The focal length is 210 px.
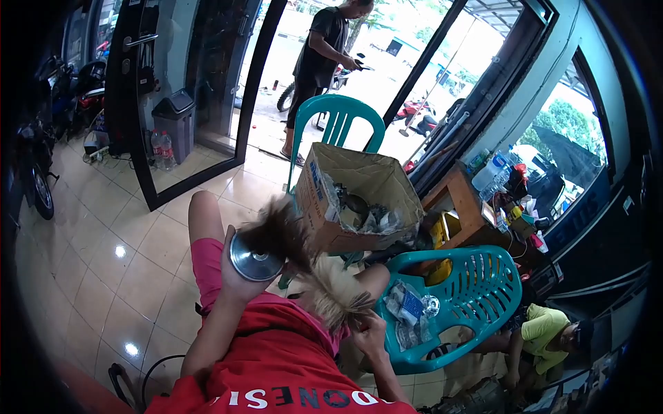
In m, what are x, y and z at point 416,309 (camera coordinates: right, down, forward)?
(0.391, 0.513, 0.877)

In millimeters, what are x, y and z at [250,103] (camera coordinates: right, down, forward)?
(-539, -635, 1157)

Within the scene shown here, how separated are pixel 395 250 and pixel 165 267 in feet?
5.034

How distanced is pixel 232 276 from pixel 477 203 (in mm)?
1122

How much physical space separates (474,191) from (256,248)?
112.7 centimetres

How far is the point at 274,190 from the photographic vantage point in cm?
140.3

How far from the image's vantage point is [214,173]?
4.568 ft

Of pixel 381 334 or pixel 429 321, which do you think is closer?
pixel 381 334

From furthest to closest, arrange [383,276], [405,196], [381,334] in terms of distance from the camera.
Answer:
[405,196] → [383,276] → [381,334]

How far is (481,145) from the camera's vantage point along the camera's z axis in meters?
1.115

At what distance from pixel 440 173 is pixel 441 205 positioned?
0.296 metres

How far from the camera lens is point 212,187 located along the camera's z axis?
4.391 ft

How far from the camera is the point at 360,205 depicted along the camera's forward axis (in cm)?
104.2

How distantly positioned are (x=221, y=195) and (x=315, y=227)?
96.3cm

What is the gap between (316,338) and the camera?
42.1cm

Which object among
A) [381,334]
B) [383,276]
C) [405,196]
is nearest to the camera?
[381,334]

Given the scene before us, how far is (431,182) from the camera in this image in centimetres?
154.3

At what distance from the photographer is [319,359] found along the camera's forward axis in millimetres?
314

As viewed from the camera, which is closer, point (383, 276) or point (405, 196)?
point (383, 276)

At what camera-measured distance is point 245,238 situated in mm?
345

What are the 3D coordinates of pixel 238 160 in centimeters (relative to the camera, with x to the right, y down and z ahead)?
(-74.3, -33.0, 147.6)

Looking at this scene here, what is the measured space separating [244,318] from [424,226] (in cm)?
143.5
